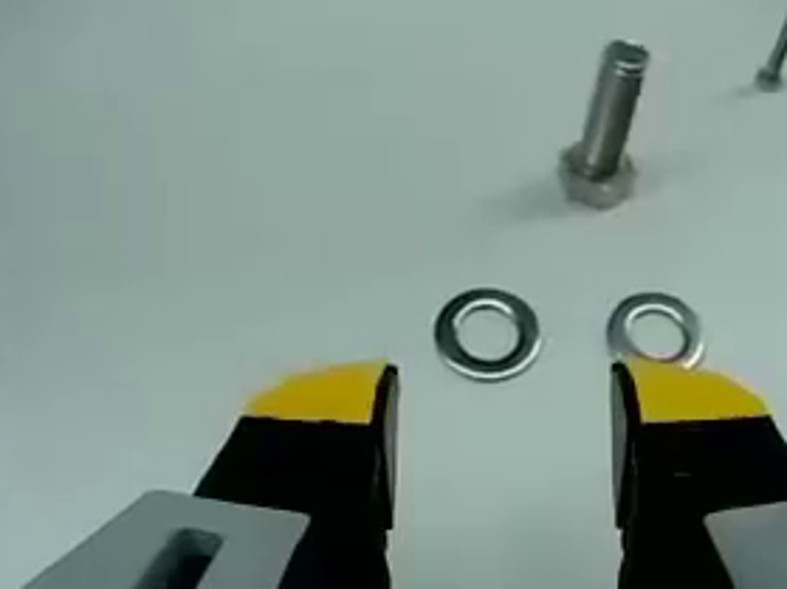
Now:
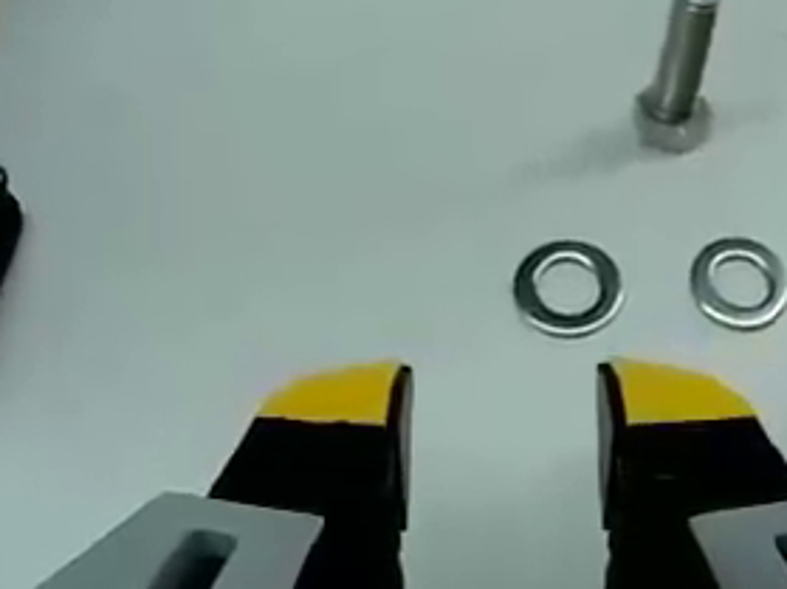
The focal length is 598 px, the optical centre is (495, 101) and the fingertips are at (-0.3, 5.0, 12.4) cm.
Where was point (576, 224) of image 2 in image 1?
[497, 273]
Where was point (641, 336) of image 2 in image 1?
[558, 383]
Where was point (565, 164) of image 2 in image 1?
[490, 215]
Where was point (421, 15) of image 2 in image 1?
[361, 60]
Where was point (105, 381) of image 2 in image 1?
[45, 399]
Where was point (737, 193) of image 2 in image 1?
[659, 247]
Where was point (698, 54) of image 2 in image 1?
[624, 116]
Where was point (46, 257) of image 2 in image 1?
out of view
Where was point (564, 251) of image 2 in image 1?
[484, 298]
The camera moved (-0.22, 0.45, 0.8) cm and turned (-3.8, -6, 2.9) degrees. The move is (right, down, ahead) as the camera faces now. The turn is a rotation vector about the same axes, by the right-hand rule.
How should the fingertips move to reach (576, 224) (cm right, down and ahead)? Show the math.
Same point in image 1: (497, 273)
Lens distortion: small
Without the rotation = (497, 273) rotated by (3.8, 6, -2.9) degrees = (567, 230)
Parallax in x = 567 - 576 = -9 px, too small to triangulate
Depth by eye: about 20.9 cm
Right of the camera = (x - centre x) * depth / focal length = (576 - 495) * 20.9 / 598 = 2.8 cm
Down from the camera = (y - centre y) * depth / focal length = (224 - 101) * 20.9 / 598 = 4.3 cm
Offset = (right, down, depth) - fingertips = (2.8, 4.3, 20.9) - (-0.3, 5.0, 12.4) = (3.1, -0.7, 8.5) cm
Would closing now pinch that exact spot? no
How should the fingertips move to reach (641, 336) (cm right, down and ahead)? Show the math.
Same point in image 1: (558, 383)
Lens distortion: too large to triangulate
Depth by eye: about 17.5 cm
Right of the camera: about 4.6 cm
Down from the camera: about 7.5 cm
Offset = (right, down, depth) - fingertips = (4.6, 7.5, 17.5) - (-0.3, 5.0, 12.4) = (4.9, 2.5, 5.1) cm
Would closing now pinch that exact spot? no
